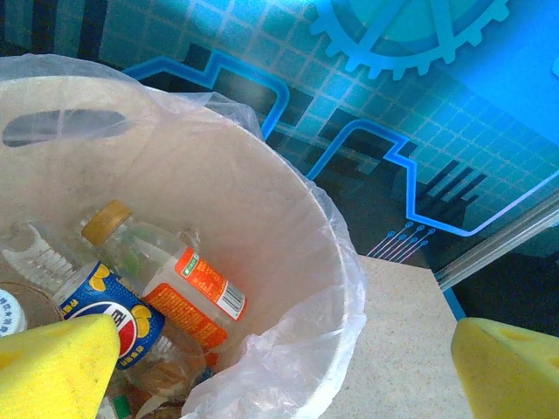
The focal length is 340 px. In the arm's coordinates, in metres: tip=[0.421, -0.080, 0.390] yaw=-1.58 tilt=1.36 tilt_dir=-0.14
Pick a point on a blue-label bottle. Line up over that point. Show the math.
Blue-label bottle: at (146, 325)
Where the gripper would land: (190, 414)
Gap right in the picture ≈ -0.013 m
Gap up in the picture ≈ 0.099 m
Picture right, in the arm's axes = (cos(yaw), sin(yaw)) = (cos(-1.58), sin(-1.58)) = (-0.009, -1.000)
Picture up, in the arm's axes = (-sin(yaw), cos(yaw)) = (1.000, -0.009)
Move = gap right × picture right + gap up × picture up = -0.013 × (-0.009, -1.000) + 0.099 × (1.000, -0.009) = (0.099, 0.012) m
New position = tip + move = (0.421, -0.080) + (0.099, 0.012) = (0.520, -0.068) m
Length of the move = √(0.099² + 0.012²) = 0.100 m
Already lined up (within 0.02 m)? 0.100 ≥ 0.02, so no
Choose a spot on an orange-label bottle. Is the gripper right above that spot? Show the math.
Orange-label bottle: at (188, 297)
Where the gripper would land: (190, 414)
Gap right in the picture ≈ 0.008 m
Gap up in the picture ≈ 0.115 m
Picture right, in the arm's axes = (cos(yaw), sin(yaw)) = (cos(-1.58), sin(-1.58)) = (-0.009, -1.000)
Picture up, in the arm's axes = (-sin(yaw), cos(yaw)) = (1.000, -0.009)
Move = gap right × picture right + gap up × picture up = 0.008 × (-0.009, -1.000) + 0.115 × (1.000, -0.009) = (0.115, -0.009) m
New position = tip + move = (0.421, -0.080) + (0.115, -0.009) = (0.536, -0.089) m
Length of the move = √(0.115² + (-0.009)²) = 0.115 m
Lined up (within 0.02 m)? 0.115 ≥ 0.02, so no
